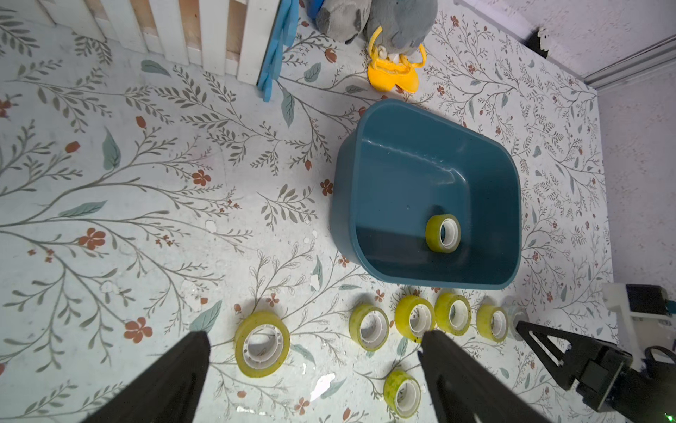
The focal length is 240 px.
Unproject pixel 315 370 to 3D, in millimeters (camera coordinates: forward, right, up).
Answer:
(252, -6, -160)

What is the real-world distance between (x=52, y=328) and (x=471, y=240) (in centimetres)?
45.4

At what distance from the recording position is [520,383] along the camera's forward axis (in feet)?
1.246

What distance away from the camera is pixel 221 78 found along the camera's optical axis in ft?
0.790

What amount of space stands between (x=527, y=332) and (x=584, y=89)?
1.980 ft

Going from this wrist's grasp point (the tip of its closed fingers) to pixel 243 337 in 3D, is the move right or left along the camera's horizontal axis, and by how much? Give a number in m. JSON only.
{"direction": "left", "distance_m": 0.069}

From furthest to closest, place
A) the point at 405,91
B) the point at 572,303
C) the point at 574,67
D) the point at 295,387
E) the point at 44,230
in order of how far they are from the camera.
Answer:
the point at 574,67, the point at 572,303, the point at 405,91, the point at 295,387, the point at 44,230

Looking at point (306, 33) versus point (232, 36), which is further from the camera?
point (306, 33)

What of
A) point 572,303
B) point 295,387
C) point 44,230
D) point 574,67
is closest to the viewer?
point 44,230

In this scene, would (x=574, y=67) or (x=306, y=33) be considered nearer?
(x=306, y=33)

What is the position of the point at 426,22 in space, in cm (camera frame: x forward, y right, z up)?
(27.0, 12.1, 20.0)

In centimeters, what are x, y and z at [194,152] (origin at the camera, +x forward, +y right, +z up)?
(22.5, -12.1, 5.1)

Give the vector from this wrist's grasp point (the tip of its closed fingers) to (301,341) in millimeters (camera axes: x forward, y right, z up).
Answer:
(154, -21, -80)

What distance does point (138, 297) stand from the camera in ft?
0.647

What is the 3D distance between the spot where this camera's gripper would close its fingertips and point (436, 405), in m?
0.046

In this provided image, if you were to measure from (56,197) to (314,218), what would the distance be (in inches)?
8.46

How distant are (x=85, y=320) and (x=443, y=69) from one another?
51.6cm

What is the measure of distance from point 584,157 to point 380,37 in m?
0.595

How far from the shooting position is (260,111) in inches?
10.03

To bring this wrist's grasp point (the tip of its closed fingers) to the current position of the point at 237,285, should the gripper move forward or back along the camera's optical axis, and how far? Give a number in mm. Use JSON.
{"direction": "forward", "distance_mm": 135}

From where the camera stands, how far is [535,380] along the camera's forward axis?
0.395m

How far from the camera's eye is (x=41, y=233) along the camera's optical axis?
0.177 m

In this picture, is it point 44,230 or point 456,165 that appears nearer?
point 44,230

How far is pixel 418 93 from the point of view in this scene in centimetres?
35.0

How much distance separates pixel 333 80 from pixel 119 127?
225mm

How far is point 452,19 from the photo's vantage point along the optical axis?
399mm

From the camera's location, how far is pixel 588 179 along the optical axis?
1.764 feet
